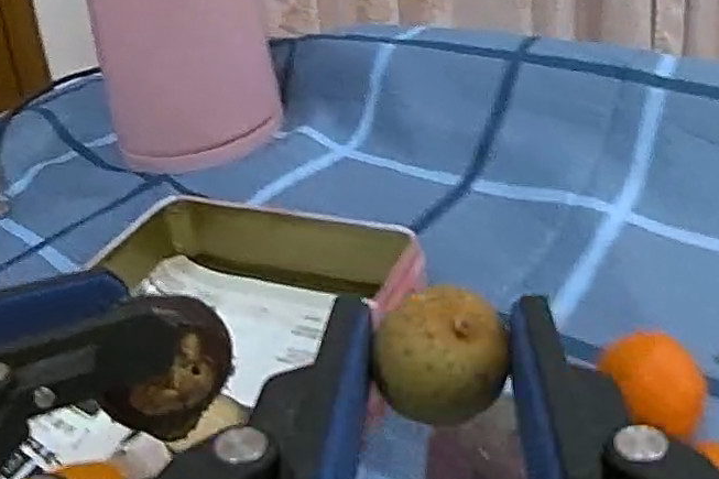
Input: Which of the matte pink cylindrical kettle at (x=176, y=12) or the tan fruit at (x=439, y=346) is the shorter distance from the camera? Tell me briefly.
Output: Looks like the tan fruit.
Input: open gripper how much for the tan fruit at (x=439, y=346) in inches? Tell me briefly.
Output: I'd estimate 0.9 in.
